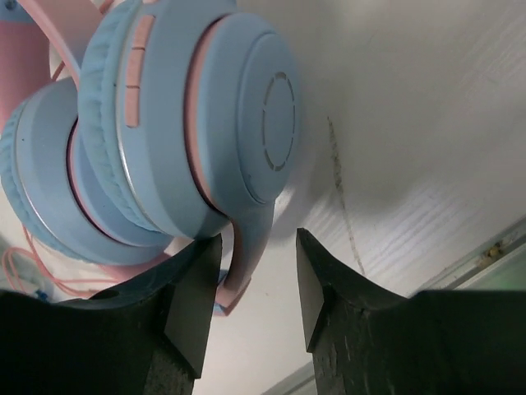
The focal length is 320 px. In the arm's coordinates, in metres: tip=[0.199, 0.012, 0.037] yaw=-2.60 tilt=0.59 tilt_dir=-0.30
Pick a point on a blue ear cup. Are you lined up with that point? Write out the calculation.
Blue ear cup: pixel (35, 140)
Where the gripper would land: (257, 236)
Gap right in the image ~ -0.052 m
Gap up in the image ~ 0.053 m
Image right, in the arm's axes = (cos(yaw), sin(yaw)) = (cos(-2.60), sin(-2.60)) = (-0.857, -0.516)
Image up, in the arm's axes = (-sin(yaw), cos(yaw)) = (0.516, -0.857)
Move = gap right * image right + gap up * image up = -0.052 * (-0.857, -0.516) + 0.053 * (0.516, -0.857) = (0.072, -0.019) m
Goal = tip + move = (0.199, 0.012) + (0.072, -0.019) = (0.271, -0.007) m
Distance to move = sqrt(0.072**2 + (-0.019)**2) = 0.074 m
Lined up (within 0.02 m)? 0.074 >= 0.02, so no
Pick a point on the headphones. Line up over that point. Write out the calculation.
Headphones: pixel (167, 139)
Where the gripper would land: (257, 236)
Gap right in the image ~ -0.002 m
Gap up in the image ~ 0.058 m
Image right, in the arm's axes = (cos(yaw), sin(yaw)) = (cos(-2.60), sin(-2.60)) = (-0.857, -0.516)
Image up, in the arm's axes = (-sin(yaw), cos(yaw)) = (0.516, -0.857)
Move = gap right * image right + gap up * image up = -0.002 * (-0.857, -0.516) + 0.058 * (0.516, -0.857) = (0.032, -0.049) m
Goal = tip + move = (0.199, 0.012) + (0.032, -0.049) = (0.231, -0.037) m
Distance to move = sqrt(0.032**2 + (-0.049)**2) = 0.059 m
Lined up already (within 0.02 m)? 0.059 >= 0.02, so no
